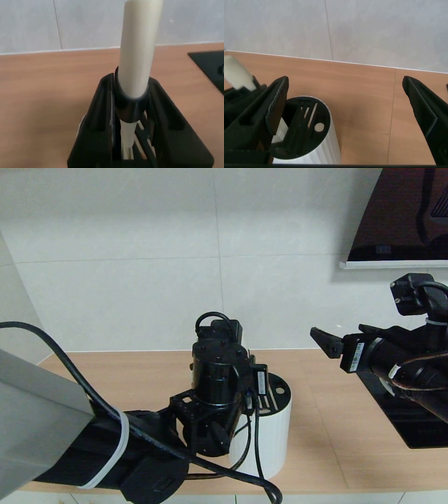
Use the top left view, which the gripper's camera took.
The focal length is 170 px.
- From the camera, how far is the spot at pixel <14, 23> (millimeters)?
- about 577 millimeters
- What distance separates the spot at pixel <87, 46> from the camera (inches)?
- about 27.2 inches
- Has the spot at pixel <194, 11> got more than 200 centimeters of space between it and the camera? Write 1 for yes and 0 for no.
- 0
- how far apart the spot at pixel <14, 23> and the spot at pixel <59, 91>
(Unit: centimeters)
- about 30.3 centimeters
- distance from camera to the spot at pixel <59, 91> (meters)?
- about 0.488 meters
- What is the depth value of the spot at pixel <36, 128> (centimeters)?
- about 40.0 centimeters
